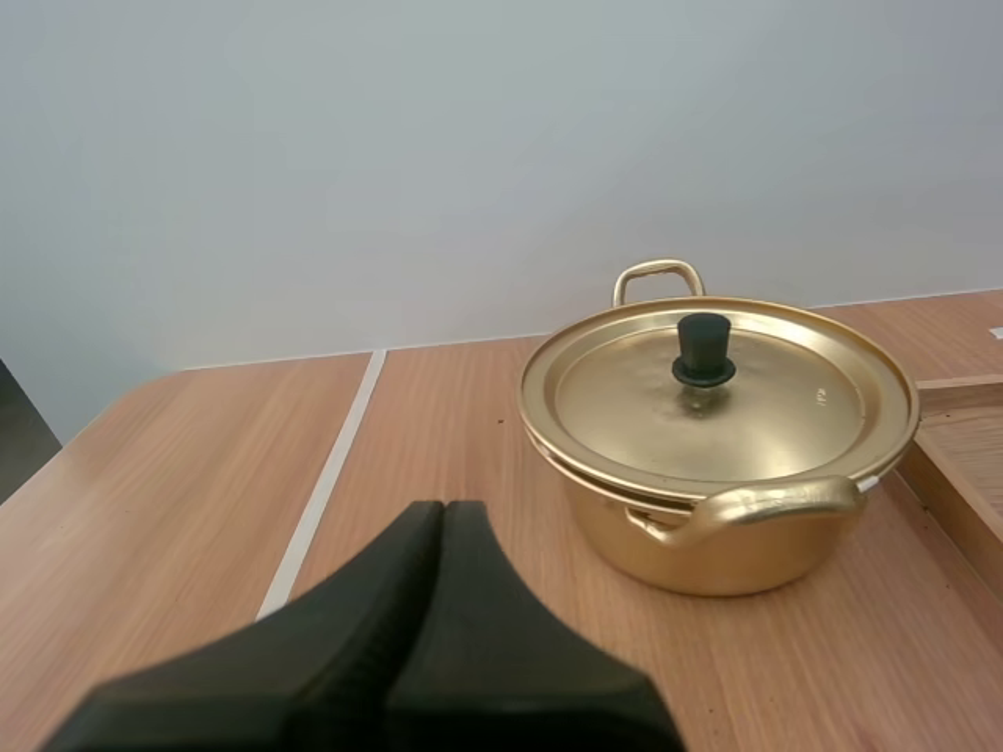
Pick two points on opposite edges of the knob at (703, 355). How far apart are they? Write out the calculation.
Actual span: about 3.3 cm
Edge pixels: (703, 312), (703, 387)
Span in the image = 387 - 312 = 75 px
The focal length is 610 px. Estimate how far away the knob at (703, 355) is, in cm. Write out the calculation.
Distance = focal length * actual span / span in the image = 610 * 3.3 / 75 = 26.8 cm
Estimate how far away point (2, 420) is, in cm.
60.0
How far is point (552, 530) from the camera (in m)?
0.310
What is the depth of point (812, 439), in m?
0.239
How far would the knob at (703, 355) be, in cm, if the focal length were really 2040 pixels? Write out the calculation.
Distance = focal length * actual span / span in the image = 2040 * 3.3 / 75 = 89.8 cm
